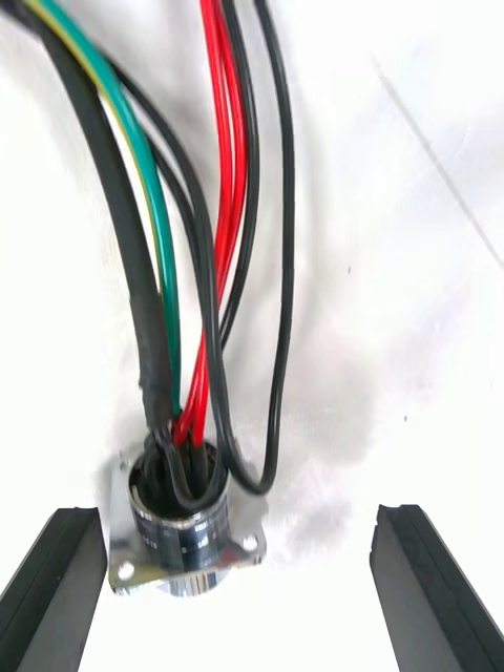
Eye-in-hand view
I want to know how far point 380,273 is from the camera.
9.4 centimeters
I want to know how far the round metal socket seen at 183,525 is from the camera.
8.1 centimeters
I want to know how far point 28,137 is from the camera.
7.9 centimeters
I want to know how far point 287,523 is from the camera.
10.8 centimeters
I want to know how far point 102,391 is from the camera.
9.4 centimeters
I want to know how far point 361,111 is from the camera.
8.5 centimeters
